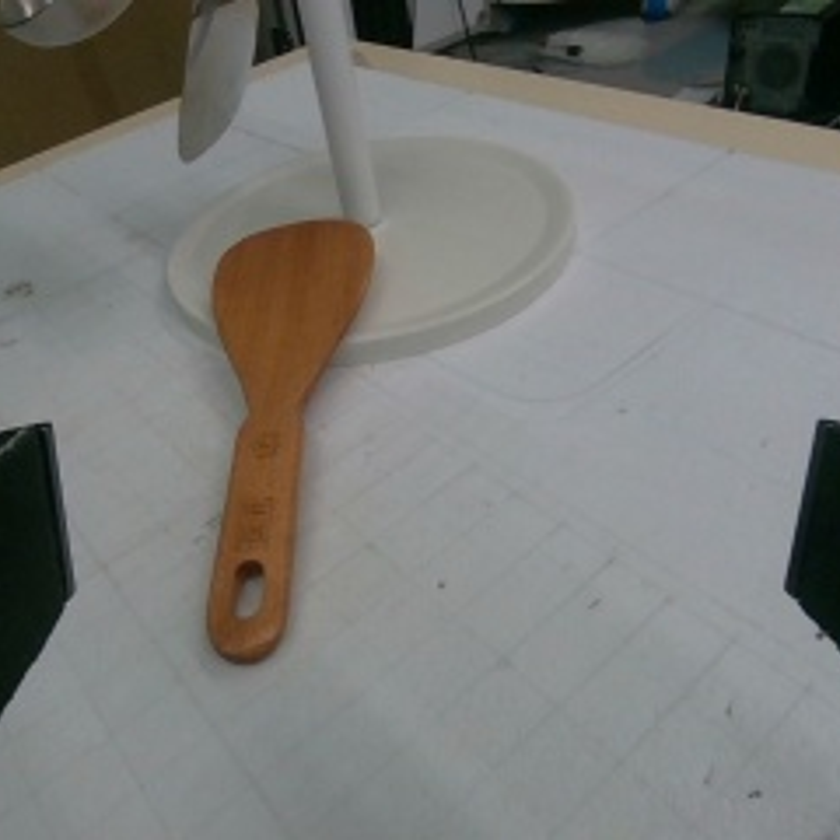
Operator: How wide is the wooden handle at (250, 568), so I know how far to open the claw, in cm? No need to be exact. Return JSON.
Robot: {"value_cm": 2}
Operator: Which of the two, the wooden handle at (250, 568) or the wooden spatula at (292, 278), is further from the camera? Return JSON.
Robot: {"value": "wooden spatula"}
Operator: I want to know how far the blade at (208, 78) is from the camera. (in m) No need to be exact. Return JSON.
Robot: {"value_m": 0.34}
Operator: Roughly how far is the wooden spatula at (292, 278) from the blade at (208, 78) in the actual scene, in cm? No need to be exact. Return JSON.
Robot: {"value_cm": 10}
